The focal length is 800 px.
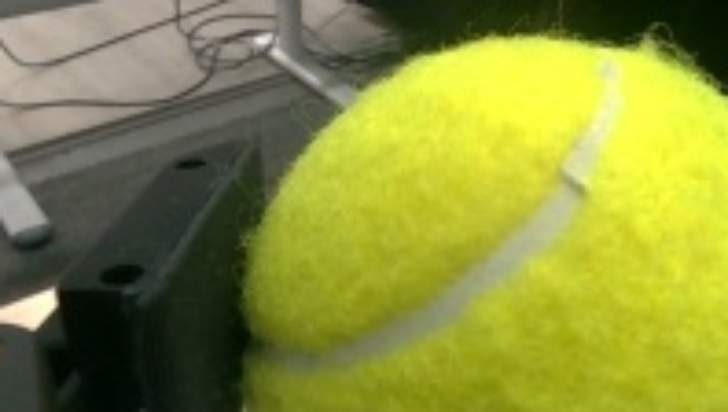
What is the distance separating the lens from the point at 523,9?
1782mm

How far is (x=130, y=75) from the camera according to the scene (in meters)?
2.14

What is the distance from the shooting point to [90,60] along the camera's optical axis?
7.191ft

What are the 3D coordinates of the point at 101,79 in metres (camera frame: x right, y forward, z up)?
(-0.637, 2.107, 0.309)

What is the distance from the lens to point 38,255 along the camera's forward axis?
5.037ft

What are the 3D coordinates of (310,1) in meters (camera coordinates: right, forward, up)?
(-0.150, 2.513, 0.614)

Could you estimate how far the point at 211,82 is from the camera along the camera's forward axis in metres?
2.12

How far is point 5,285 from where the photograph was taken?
146.5 cm

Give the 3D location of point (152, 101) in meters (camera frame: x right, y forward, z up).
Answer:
(-0.495, 2.024, 0.247)

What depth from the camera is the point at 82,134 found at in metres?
1.89

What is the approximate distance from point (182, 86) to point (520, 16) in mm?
864

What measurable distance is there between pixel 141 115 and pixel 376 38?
720 millimetres

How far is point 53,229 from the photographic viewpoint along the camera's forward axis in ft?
5.15

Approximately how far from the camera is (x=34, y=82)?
207.9cm
